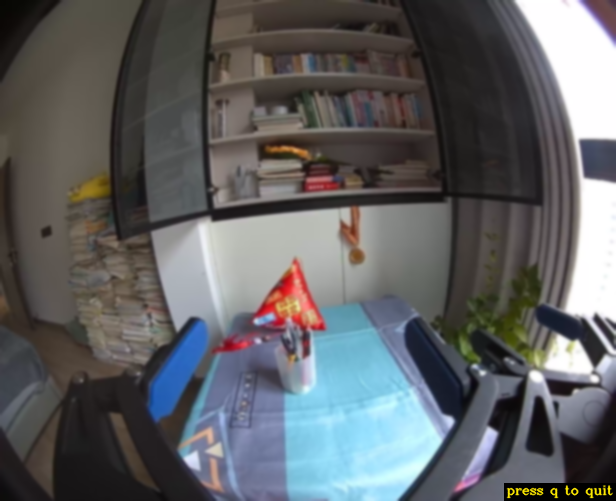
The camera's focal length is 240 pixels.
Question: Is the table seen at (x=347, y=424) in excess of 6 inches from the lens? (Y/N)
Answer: Y

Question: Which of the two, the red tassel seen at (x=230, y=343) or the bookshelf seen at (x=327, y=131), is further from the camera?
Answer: bookshelf

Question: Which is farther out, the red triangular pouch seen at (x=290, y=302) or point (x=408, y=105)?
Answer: point (x=408, y=105)

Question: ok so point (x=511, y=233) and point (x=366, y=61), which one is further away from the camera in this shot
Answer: point (x=366, y=61)

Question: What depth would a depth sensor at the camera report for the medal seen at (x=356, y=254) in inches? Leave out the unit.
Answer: 36.8

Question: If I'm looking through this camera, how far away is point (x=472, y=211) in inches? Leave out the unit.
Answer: 33.8

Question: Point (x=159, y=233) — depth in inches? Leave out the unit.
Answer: 31.7

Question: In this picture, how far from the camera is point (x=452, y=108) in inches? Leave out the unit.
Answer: 29.7

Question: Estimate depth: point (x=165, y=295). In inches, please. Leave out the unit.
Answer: 34.1

